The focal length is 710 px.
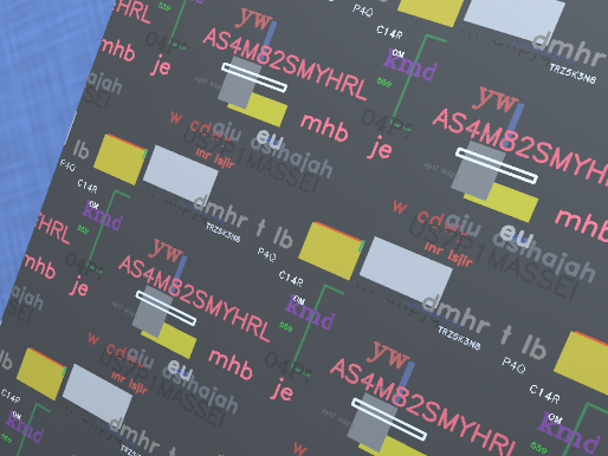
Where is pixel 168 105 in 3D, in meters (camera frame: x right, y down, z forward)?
(-0.030, -0.027, 0.156)

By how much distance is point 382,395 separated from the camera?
0.14 meters

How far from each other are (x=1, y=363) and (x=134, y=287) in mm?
40

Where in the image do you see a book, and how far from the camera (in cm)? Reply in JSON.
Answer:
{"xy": [350, 247], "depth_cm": 14.2}

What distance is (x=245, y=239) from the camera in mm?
149

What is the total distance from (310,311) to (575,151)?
59 mm

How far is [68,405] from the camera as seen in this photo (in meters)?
0.16

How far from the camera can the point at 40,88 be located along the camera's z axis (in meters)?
0.18

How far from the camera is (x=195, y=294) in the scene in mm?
152

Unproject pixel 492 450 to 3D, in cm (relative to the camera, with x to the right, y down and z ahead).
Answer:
(3.5, 4.1, 13.2)

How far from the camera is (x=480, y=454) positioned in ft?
0.44

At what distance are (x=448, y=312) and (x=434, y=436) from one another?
0.94 inches

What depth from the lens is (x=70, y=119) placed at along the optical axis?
0.17 metres

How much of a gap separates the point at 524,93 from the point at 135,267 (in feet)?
0.29

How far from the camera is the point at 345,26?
0.473 ft

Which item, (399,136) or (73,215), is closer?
(399,136)
